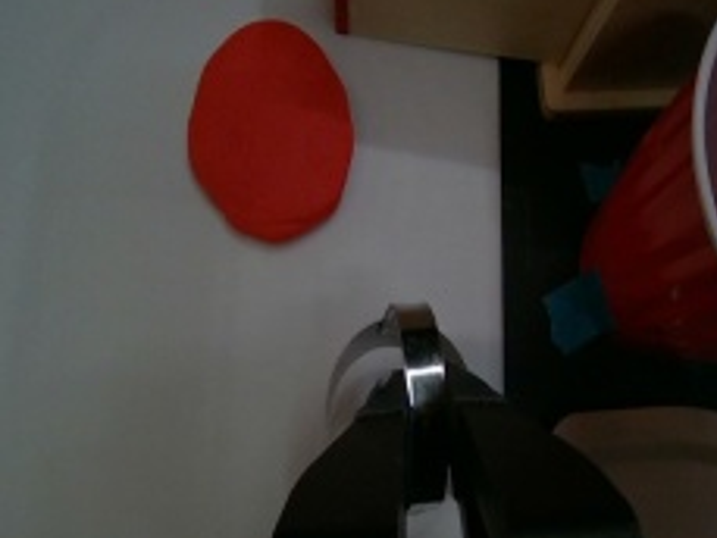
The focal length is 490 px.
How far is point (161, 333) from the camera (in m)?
0.222
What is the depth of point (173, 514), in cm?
21.1
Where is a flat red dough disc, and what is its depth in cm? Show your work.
Position in the image: (270, 129)
Opposite edges: (189, 131), (352, 131)
Apparent size = 352 - 189 = 163 px
Actual size ≈ 7.6 cm
Distance = focal length * actual size / apparent size = 490 * 7.6 / 163 = 22.8 cm
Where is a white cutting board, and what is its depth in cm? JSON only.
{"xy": [158, 373], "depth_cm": 21.9}
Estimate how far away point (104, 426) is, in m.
0.213
